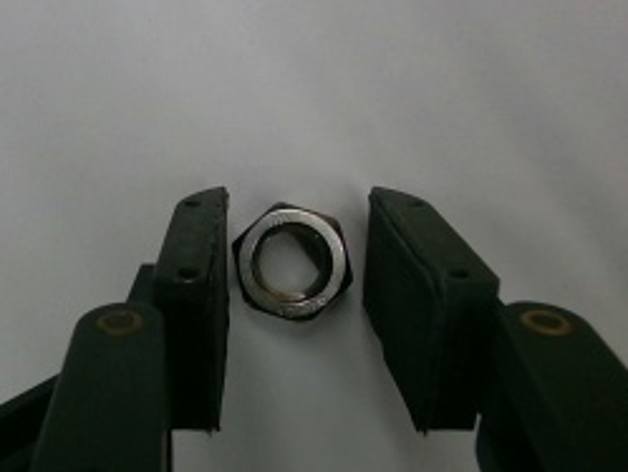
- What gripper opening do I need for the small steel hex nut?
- 1.9 cm
